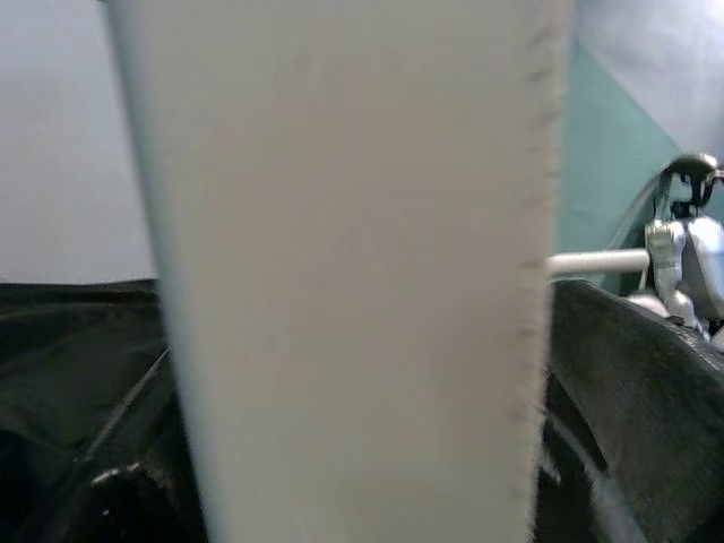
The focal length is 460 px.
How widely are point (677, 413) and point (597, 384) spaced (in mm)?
13

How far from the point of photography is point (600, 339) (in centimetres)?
7.8

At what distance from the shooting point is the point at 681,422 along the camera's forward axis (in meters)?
0.062

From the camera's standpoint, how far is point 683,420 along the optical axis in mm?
62

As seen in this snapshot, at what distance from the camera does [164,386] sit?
6.6 cm

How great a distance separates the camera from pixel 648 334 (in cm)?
7.1

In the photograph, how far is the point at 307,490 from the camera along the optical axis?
62 mm

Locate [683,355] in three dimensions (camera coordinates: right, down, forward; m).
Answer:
(0.045, 0.012, 0.064)

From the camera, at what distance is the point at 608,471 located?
0.072 m

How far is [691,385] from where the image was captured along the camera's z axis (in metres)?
0.062

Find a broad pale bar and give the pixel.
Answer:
(350,272)

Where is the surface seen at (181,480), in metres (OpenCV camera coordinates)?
(-0.025, 0.028, 0.061)

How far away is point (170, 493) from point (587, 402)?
6.5cm
